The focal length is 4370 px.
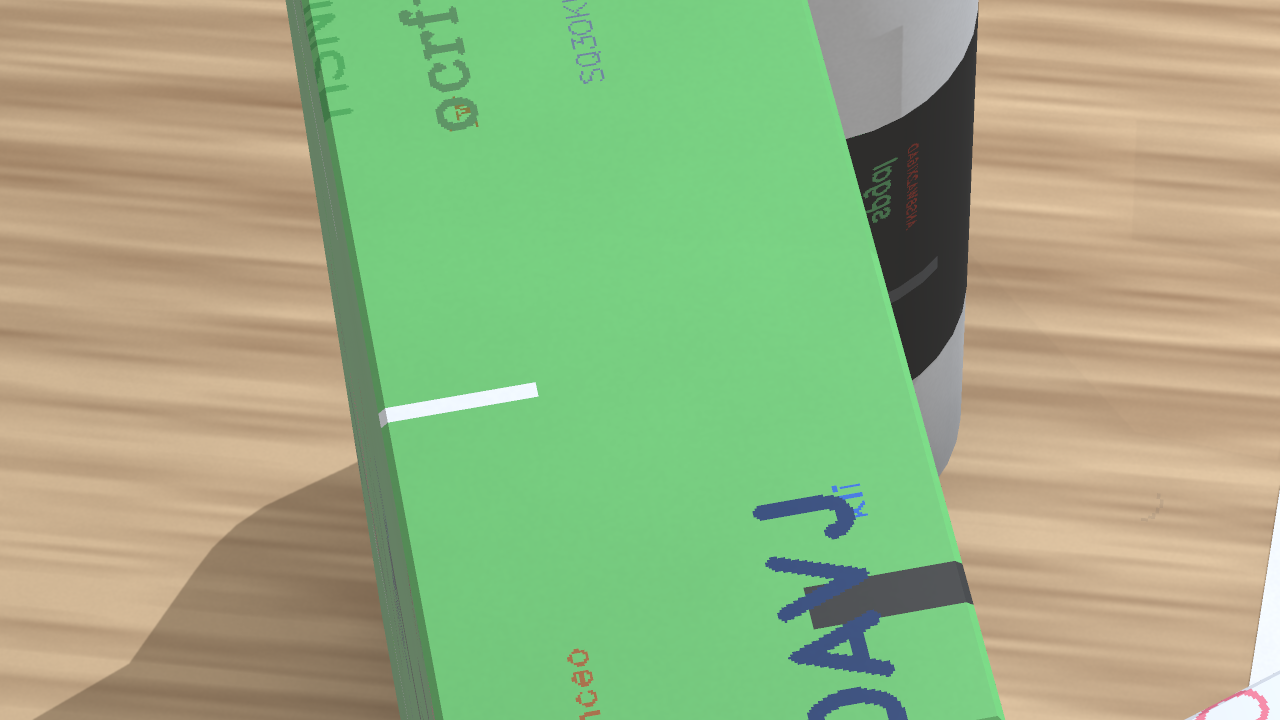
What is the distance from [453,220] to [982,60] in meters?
0.379

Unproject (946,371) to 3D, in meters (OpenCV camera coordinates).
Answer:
(0.054, 0.002, 0.763)

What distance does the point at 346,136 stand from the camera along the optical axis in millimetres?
485

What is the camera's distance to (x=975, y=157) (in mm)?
830

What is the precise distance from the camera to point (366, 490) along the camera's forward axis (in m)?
0.682

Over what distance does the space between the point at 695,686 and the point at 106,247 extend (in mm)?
401

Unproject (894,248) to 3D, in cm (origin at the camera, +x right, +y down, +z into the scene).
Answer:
(4.2, -1.8, 71.6)

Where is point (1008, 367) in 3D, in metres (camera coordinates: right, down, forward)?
(0.068, 0.001, 0.801)

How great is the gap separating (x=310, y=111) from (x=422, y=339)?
4.60 inches

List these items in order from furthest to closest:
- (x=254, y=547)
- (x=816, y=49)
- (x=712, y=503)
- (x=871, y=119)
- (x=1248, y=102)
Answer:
(x=1248, y=102) > (x=254, y=547) > (x=871, y=119) > (x=816, y=49) > (x=712, y=503)

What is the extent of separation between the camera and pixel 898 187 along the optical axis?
0.703 meters

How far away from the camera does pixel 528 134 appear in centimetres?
48.4

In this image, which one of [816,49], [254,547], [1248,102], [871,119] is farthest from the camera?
[1248,102]

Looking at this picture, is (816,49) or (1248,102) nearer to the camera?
(816,49)

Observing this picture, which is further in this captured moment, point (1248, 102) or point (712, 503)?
point (1248, 102)

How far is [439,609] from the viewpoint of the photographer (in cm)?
44.8

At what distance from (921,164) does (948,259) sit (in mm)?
36

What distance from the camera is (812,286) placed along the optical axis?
0.470m

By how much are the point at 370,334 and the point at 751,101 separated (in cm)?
5.2

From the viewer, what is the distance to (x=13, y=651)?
0.773 m

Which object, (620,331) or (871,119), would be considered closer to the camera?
(620,331)

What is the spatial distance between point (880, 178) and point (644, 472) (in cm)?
24.8

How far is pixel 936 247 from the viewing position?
2.384 feet
